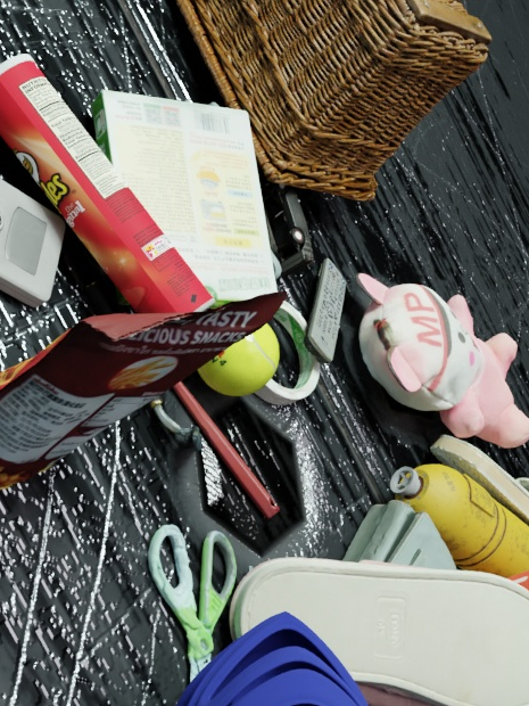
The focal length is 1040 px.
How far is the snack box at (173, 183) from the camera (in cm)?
81.8
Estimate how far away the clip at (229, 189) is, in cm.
87.1
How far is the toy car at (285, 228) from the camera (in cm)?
91.9
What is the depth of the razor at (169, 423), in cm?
76.1
